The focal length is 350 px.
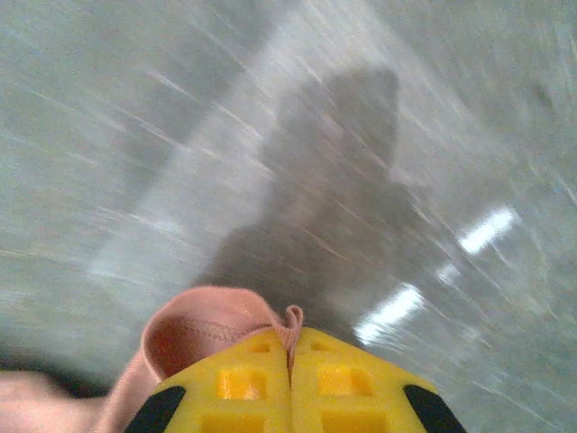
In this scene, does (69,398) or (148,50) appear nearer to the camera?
(148,50)

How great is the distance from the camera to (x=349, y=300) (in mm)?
114

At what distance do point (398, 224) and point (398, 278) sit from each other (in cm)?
1.8

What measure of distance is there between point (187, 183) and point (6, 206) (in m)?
0.07

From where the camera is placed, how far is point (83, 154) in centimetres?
11.3

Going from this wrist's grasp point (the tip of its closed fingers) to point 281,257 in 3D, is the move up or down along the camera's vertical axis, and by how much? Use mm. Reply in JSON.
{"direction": "up", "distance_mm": 21}

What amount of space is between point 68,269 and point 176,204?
51 mm

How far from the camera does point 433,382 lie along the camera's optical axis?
119mm

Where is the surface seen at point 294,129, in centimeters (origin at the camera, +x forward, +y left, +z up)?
(10.2, -0.1, 2.4)

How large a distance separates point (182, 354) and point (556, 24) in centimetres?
14.1

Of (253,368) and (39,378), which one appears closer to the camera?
(253,368)

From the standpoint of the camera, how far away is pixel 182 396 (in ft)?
0.20

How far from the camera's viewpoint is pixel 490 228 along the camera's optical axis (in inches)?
4.02

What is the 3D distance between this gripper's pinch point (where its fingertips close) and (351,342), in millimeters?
33

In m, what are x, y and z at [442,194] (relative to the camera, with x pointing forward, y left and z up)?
(0.101, -0.043, 0.006)

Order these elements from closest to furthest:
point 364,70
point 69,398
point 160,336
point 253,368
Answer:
point 253,368 → point 364,70 → point 160,336 → point 69,398

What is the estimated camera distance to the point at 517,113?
9.3 centimetres

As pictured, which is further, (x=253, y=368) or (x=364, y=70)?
(x=364, y=70)

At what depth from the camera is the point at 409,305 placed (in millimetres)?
112

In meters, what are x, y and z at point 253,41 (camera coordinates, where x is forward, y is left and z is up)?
(0.097, 0.011, 0.048)

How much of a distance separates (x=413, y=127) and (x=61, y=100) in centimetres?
10.7

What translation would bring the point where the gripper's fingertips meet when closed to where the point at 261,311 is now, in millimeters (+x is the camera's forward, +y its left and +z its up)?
(12, 10, 6)

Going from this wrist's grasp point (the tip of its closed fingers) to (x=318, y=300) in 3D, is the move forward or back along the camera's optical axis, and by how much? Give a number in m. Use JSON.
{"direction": "forward", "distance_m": 0.023}

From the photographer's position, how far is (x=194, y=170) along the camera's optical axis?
0.359 ft

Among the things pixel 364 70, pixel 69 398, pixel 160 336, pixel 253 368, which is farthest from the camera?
pixel 69 398

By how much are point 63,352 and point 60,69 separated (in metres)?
0.10

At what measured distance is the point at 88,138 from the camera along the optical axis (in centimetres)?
11.2
